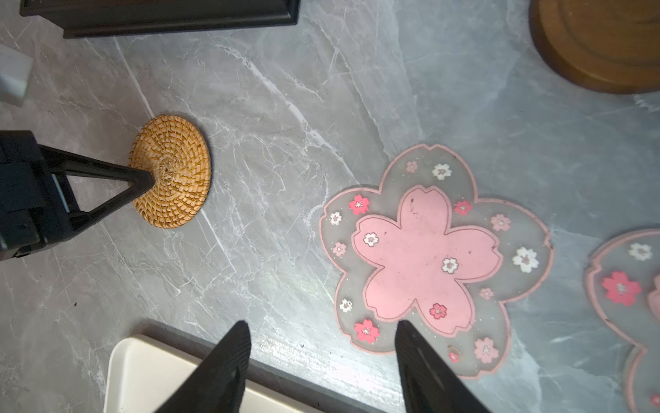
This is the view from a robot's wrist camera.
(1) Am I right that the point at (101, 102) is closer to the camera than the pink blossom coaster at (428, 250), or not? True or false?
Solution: false
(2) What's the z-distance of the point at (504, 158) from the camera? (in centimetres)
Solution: ~15.8 cm
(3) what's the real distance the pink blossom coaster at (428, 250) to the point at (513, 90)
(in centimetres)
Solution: ~11.8 cm
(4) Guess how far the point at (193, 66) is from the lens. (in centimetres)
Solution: ~23.4 cm
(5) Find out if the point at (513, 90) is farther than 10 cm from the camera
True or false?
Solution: true
